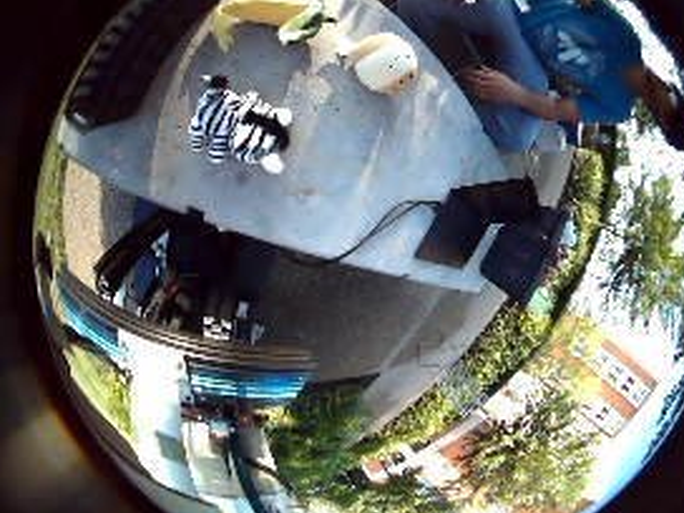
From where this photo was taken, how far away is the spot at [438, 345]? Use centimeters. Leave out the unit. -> 239.2
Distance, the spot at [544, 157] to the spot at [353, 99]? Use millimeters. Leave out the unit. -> 3078
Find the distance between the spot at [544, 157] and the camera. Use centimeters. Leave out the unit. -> 139.3
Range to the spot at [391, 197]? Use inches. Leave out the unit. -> 17.2
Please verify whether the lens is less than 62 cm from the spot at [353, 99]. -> yes
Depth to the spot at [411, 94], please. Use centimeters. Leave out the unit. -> 31.4
